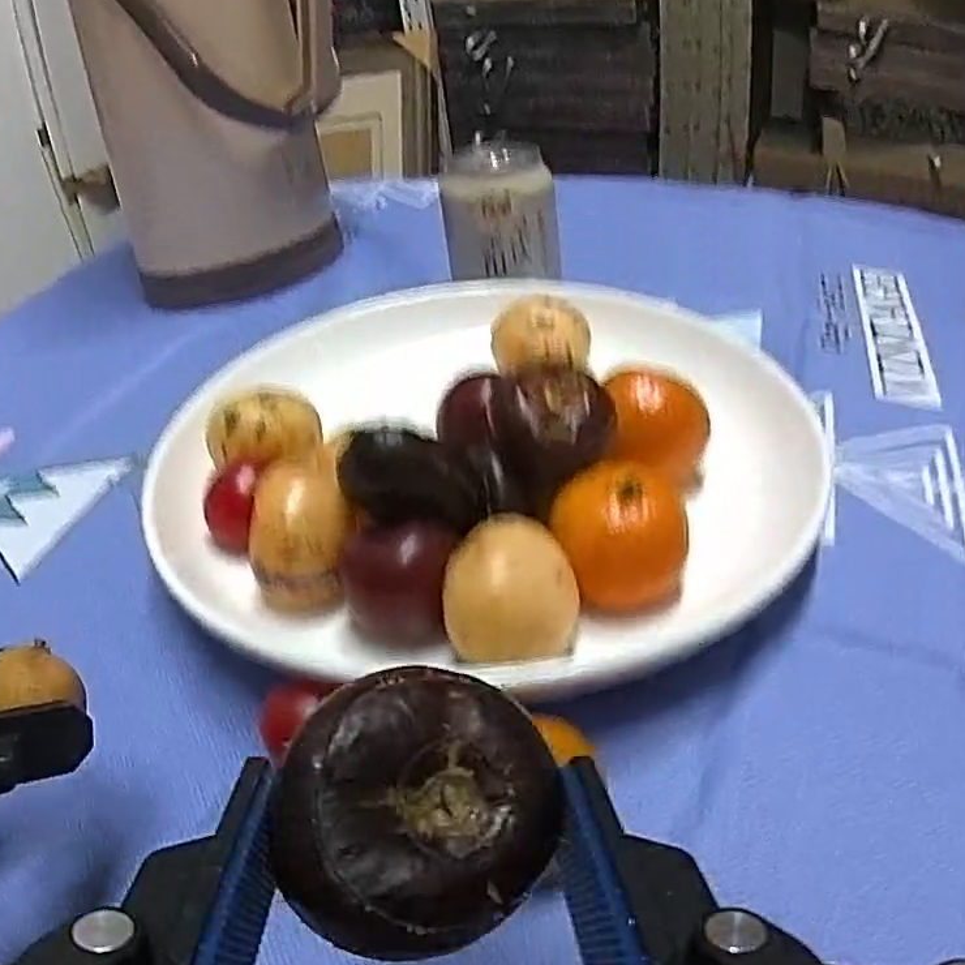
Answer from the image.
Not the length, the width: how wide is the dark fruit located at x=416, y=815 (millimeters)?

37mm

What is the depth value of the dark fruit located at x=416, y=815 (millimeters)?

99mm

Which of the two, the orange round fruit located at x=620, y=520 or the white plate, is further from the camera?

the white plate

